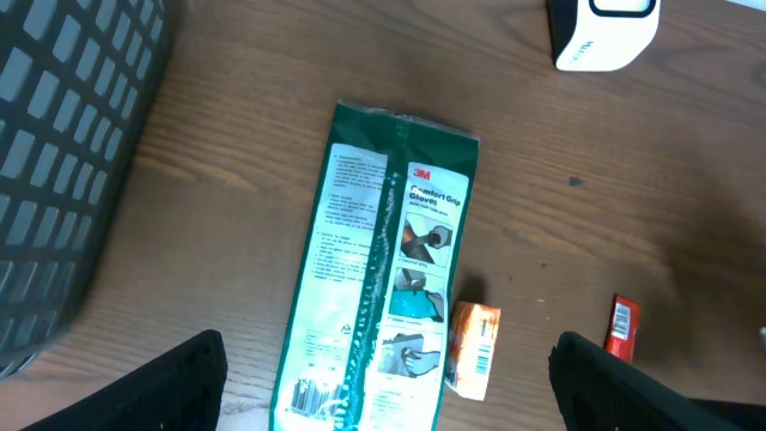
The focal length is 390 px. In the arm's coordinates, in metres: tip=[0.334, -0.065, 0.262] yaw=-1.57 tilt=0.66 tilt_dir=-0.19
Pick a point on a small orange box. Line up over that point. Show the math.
Small orange box: at (474, 328)
Where the gripper would land: (341, 308)
Error right in the image ≈ 0.110 m
Error up in the image ≈ -0.015 m
Image right, in the arm's axes = (cos(yaw), sin(yaw)) = (cos(-1.57), sin(-1.57)) = (0.001, -1.000)
Image up, in the arm's axes = (-sin(yaw), cos(yaw)) = (1.000, 0.001)
Move = error right × image right + error up × image up = 0.110 × (0.001, -1.000) + (-0.015) × (1.000, 0.001) = (-0.015, -0.110) m
New position = tip + move = (0.334, -0.065) + (-0.015, -0.110) = (0.319, -0.175) m
Length of the move = √((-0.015)² + (-0.110)²) = 0.111 m
Lined up to begin with (within 0.02 m)? 0.111 ≥ 0.02, so no
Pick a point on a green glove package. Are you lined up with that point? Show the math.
Green glove package: at (360, 375)
Where the gripper would land: (341, 308)
Error right in the image ≈ 0.018 m
Error up in the image ≈ -0.052 m
Image right, in the arm's axes = (cos(yaw), sin(yaw)) = (cos(-1.57), sin(-1.57)) = (0.001, -1.000)
Image up, in the arm's axes = (-sin(yaw), cos(yaw)) = (1.000, 0.001)
Move = error right × image right + error up × image up = 0.018 × (0.001, -1.000) + (-0.052) × (1.000, 0.001) = (-0.052, -0.018) m
New position = tip + move = (0.334, -0.065) + (-0.052, -0.018) = (0.282, -0.083) m
Length of the move = √((-0.052)² + (-0.018)²) = 0.055 m
Lined up (within 0.02 m)? 0.055 ≥ 0.02, so no
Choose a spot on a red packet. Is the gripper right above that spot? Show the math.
Red packet: at (626, 310)
Where the gripper would land: (341, 308)
Error right in the image ≈ 0.292 m
Error up in the image ≈ -0.002 m
Image right, in the arm's axes = (cos(yaw), sin(yaw)) = (cos(-1.57), sin(-1.57)) = (0.001, -1.000)
Image up, in the arm's axes = (-sin(yaw), cos(yaw)) = (1.000, 0.001)
Move = error right × image right + error up × image up = 0.292 × (0.001, -1.000) + (-0.002) × (1.000, 0.001) = (-0.002, -0.292) m
New position = tip + move = (0.334, -0.065) + (-0.002, -0.292) = (0.332, -0.357) m
Length of the move = √((-0.002)² + (-0.292)²) = 0.292 m
Lined up (within 0.02 m)? 0.292 ≥ 0.02, so no
